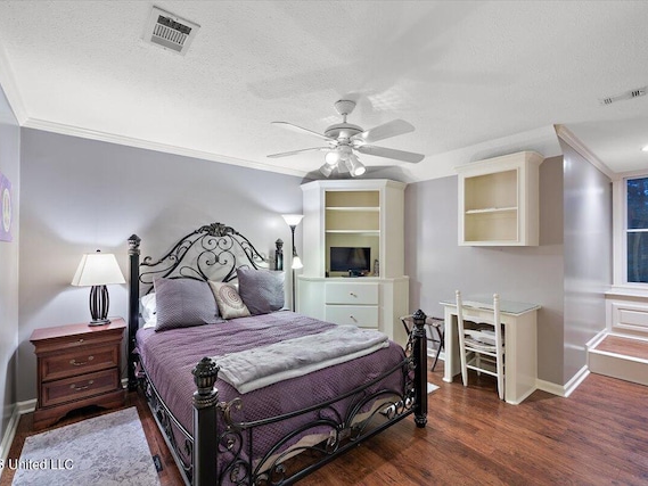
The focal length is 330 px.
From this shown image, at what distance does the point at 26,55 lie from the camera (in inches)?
77.9

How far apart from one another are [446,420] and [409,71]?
2.63m

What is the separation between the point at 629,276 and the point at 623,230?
2.17ft

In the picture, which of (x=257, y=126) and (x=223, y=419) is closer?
(x=223, y=419)

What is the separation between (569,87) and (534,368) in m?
2.56

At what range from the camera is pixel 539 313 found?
319 centimetres

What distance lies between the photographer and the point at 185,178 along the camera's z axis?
148 inches

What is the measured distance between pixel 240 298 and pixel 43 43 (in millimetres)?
2471

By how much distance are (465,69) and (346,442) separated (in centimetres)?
260

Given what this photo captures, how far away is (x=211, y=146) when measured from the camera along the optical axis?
3641 millimetres

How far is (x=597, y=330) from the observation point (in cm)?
403

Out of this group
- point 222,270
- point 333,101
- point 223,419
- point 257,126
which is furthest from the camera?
point 222,270

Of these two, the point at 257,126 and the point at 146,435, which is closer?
the point at 146,435

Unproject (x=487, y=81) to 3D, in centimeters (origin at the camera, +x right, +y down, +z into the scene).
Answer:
(109, -107, 213)

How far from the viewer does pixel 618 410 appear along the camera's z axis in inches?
108

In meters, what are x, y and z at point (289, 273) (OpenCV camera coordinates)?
(-0.47, 0.43, 4.62)

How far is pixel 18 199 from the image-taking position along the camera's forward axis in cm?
284

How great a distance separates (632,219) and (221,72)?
5.67 meters

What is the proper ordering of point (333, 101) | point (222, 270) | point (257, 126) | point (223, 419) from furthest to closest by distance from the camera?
point (222, 270), point (257, 126), point (333, 101), point (223, 419)

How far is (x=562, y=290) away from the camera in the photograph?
10.0ft

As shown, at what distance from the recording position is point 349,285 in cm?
431

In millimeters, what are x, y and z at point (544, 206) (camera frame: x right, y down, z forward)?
(2183, -359, 3143)

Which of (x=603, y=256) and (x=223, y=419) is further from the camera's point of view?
(x=603, y=256)
